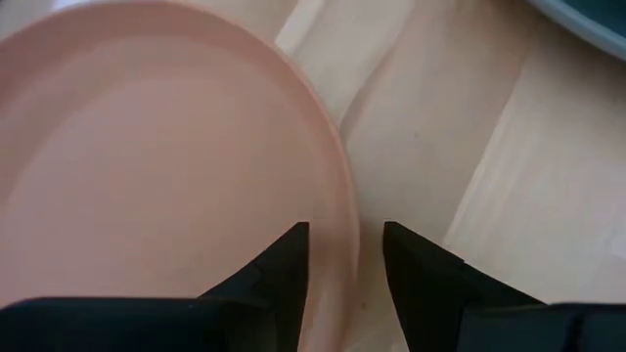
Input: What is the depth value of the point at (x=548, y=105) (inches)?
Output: Its depth is about 4.5 inches.
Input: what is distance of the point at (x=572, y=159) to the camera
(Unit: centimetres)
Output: Approximately 10.8 centimetres.
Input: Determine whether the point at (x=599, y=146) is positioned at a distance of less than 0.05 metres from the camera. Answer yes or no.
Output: No.
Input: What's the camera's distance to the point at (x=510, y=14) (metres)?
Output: Depth: 0.122 metres.
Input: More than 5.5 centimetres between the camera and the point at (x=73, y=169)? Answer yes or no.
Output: Yes.
